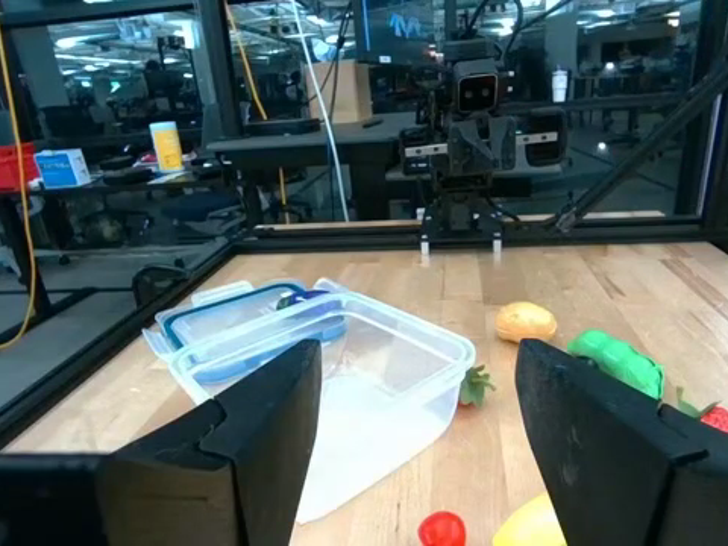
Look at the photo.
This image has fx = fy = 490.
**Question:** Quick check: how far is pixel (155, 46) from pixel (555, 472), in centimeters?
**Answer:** Roughly 380.4 cm in a straight line.

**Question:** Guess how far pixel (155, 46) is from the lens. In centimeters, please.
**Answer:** Approximately 327.1 cm.

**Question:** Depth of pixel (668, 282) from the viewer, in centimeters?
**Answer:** 56.4 cm from the camera.

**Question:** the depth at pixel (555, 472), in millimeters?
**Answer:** Estimated at 86 mm.

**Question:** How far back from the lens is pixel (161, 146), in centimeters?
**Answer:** 212.8 cm, roughly.

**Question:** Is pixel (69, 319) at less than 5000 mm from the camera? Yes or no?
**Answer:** Yes

